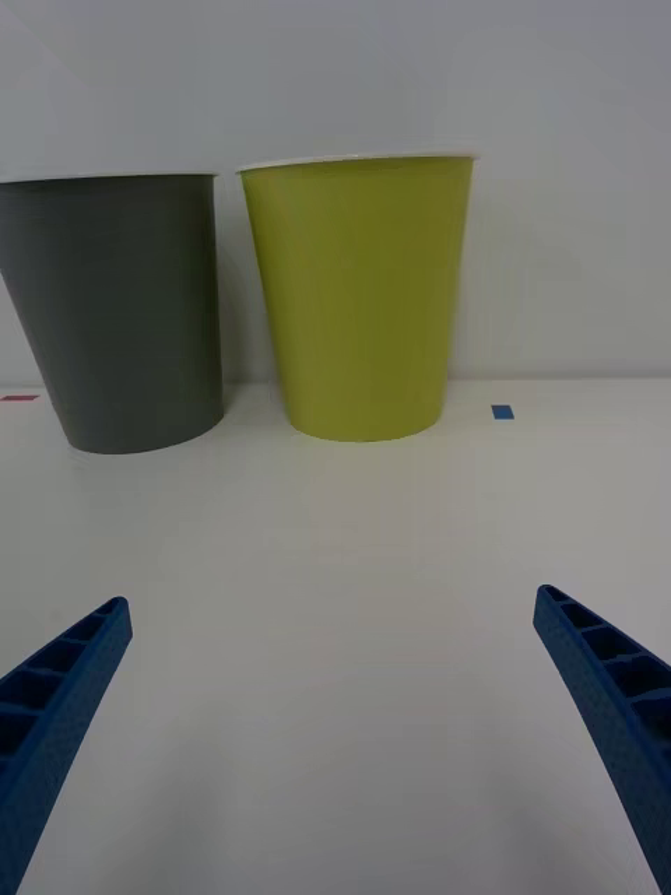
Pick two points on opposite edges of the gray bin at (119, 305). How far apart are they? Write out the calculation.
True size ≈ 22.6 cm
Endpoints: (104, 178), (117, 452)
Size in pixels = √((117 − 104)² + (452 − 178)²) = 274 px
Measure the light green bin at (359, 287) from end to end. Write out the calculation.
True size ≈ 22.6 cm
Endpoints: (356, 158), (368, 439)
Size in pixels = √((368 − 356)² + (439 − 158)²) = 281 px
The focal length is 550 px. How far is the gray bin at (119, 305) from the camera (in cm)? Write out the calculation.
Depth = focal length × true size / size in pixels = 550 × 22.6 / 274 = 45.4 cm
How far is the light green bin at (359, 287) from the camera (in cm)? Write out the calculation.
Depth = focal length × true size / size in pixels = 550 × 22.6 / 281 = 44.2 cm
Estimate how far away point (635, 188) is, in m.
0.540
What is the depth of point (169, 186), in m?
0.417
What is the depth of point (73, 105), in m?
0.539
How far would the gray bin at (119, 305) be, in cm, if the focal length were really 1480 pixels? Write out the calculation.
Depth = focal length × true size / size in pixels = 1480 × 22.6 / 274 = 122.1 cm
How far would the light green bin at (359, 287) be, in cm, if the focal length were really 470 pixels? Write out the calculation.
Depth = focal length × true size / size in pixels = 470 × 22.6 / 281 = 37.8 cm
